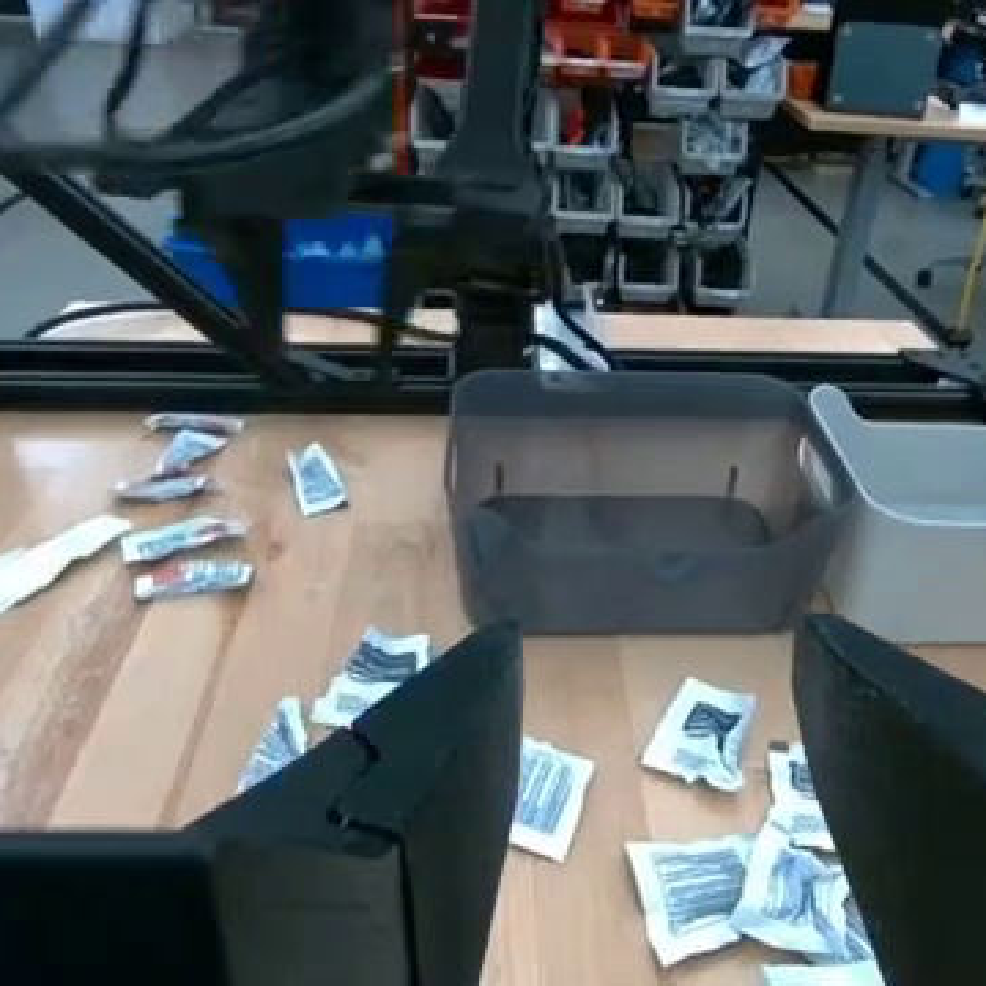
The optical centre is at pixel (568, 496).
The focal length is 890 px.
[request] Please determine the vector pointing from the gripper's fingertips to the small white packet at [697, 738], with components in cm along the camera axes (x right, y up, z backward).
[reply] (4.5, -8.7, -28.0)
